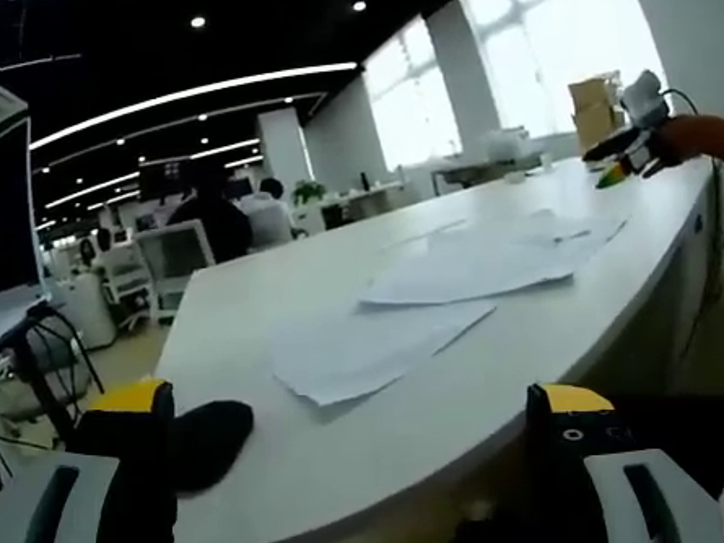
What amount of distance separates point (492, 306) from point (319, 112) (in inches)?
250.08

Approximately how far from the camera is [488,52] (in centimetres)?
263.4

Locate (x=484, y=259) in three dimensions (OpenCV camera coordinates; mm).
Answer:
(196, -16, 529)

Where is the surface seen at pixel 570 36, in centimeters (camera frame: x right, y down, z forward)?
(168.3, -174.9, 183.4)

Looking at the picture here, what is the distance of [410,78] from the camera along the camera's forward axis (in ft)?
12.461

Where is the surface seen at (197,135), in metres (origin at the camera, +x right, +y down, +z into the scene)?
(-2.869, -2.311, 5.144)

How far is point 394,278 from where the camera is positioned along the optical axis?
1.842 ft

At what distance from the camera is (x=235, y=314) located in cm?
57.4

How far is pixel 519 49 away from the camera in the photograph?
2.318 m

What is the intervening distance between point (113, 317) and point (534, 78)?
4.810 meters

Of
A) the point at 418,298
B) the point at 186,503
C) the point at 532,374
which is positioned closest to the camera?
the point at 186,503

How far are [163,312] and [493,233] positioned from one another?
1.970 m

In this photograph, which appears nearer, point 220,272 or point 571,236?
point 571,236

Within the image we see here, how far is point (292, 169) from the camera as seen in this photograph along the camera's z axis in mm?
5433

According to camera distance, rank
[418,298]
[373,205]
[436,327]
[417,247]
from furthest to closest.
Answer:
[373,205] > [417,247] > [418,298] > [436,327]

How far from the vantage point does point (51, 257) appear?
3141mm

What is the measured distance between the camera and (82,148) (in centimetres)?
363.4

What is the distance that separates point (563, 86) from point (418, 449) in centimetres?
297.5

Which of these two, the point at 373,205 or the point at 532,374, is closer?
the point at 532,374

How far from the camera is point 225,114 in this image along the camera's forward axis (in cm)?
496.4

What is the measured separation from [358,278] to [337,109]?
5.742 meters

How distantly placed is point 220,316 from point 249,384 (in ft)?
0.935

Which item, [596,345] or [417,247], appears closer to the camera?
[596,345]
